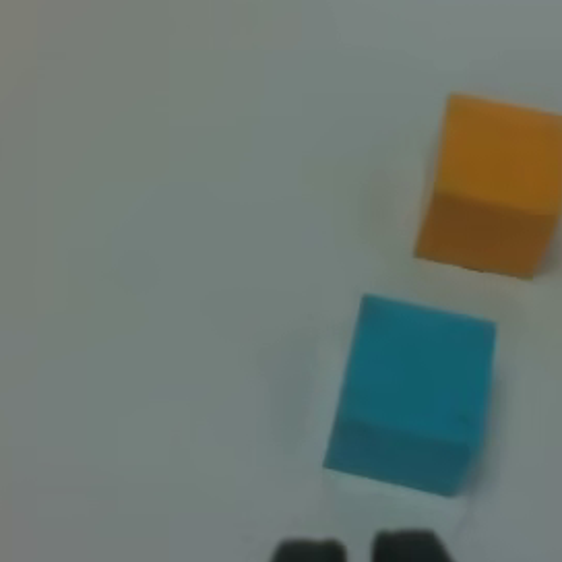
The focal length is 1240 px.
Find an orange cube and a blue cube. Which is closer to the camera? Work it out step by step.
Orange cube: pixel (492, 184), depth: about 38.4 cm
Blue cube: pixel (410, 389), depth: about 34.7 cm
Compare the depths: 34.7 < 38.4
Answer: blue cube
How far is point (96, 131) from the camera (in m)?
0.431
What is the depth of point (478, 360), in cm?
35.3
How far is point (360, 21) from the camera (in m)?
0.474
